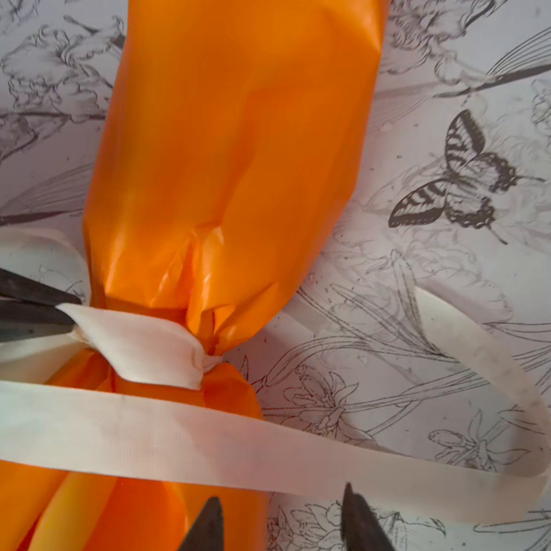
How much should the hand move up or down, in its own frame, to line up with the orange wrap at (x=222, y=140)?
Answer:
Move the gripper 3.1 inches up.
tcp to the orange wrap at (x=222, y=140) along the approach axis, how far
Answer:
Roughly 4.0 inches ahead of the tips.
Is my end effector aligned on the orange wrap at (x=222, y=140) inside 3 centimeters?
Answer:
No
